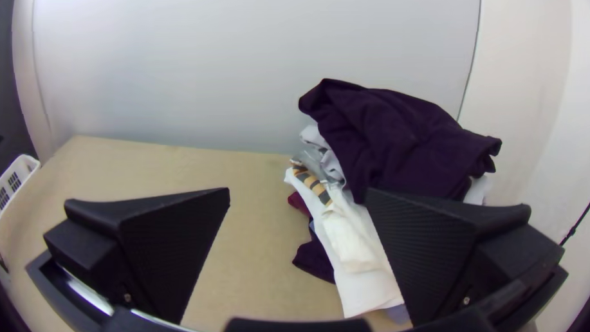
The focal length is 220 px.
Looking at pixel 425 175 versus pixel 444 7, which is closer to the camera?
pixel 425 175

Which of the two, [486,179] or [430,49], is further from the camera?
[430,49]

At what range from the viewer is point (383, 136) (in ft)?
0.752

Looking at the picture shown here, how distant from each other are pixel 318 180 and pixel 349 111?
0.378 ft

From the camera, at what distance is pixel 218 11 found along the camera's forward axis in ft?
1.353

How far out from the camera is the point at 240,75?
1.693 feet

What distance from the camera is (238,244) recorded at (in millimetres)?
359

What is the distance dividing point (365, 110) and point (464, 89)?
565mm

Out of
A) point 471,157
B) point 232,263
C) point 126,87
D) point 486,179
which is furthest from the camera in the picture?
point 126,87

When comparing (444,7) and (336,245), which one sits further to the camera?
(444,7)

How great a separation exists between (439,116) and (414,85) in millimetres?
336

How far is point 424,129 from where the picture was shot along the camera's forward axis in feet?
0.800

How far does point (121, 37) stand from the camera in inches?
16.59

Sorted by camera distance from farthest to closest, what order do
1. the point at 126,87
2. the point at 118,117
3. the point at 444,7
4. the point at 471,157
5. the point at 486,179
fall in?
the point at 118,117 > the point at 126,87 > the point at 444,7 > the point at 486,179 > the point at 471,157

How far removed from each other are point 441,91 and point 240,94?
59.0 cm

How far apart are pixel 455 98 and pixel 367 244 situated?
0.604 m

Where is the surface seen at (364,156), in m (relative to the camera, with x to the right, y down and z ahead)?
(0.079, -0.010, 0.244)

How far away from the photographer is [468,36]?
1.375 ft

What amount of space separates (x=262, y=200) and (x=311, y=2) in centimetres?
45.8

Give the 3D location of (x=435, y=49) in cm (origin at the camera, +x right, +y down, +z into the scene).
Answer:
(39.2, -31.1, 45.7)

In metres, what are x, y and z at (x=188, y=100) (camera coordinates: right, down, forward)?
(-0.302, -0.176, 0.554)

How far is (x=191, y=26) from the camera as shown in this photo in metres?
0.430

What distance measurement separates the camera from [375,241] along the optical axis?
0.762 feet
